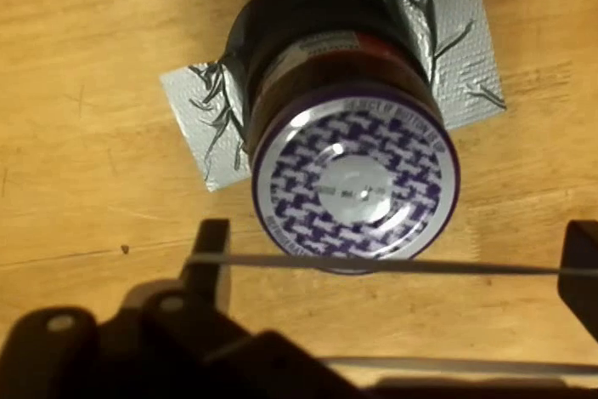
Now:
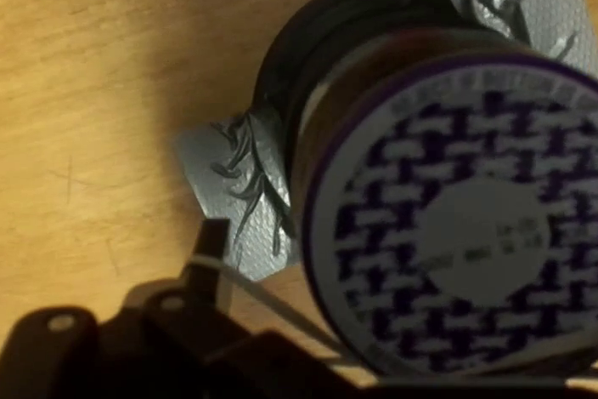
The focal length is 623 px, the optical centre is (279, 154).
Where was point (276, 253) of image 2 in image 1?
[237, 167]
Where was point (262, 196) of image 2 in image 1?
[228, 125]
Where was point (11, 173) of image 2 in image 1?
[35, 94]
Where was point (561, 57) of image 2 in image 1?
[460, 40]
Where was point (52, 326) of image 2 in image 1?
on the gripper
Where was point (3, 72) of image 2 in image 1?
[32, 17]
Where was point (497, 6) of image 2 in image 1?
out of view
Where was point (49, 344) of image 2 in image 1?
on the gripper
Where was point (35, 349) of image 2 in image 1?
on the gripper
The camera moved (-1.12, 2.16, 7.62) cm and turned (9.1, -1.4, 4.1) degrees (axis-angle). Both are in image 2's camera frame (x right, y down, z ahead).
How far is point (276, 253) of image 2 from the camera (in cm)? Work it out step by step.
In image 1: (237, 167)
Lens distortion: small
With the camera's turn undone = (237, 167) rotated by (-9.1, 1.4, -4.1) degrees = (256, 269)
Disparity in x = 256 - 276 = -20 px
Pixels from centre = 256 - 279 = -23 px
Depth = (focal length · move right - pixels from centre · move ahead) / disparity = (623 · (-1.12) - (-23) · 7.62) / (-20) = (-697.76 - (-175.26)) / (-20) = -522.5 / (-20) = 26.1 cm
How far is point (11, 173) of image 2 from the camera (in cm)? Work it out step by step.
In image 1: (35, 94)
Lens distortion: small
With the camera's turn undone = (35, 94) rotated by (-9.1, 1.4, -4.1) degrees = (52, 210)
Disparity in x = 52 - 11 = 41 px
Pixels from centre = 52 - 279 = -227 px
Depth = (focal length · move right - pixels from centre · move ahead) / disparity = (623 · (-1.12) - (-227) · 7.62) / 41 = (-697.76 - (-1729.74)) / 41 = 1031.98 / 41 = 25.2 cm
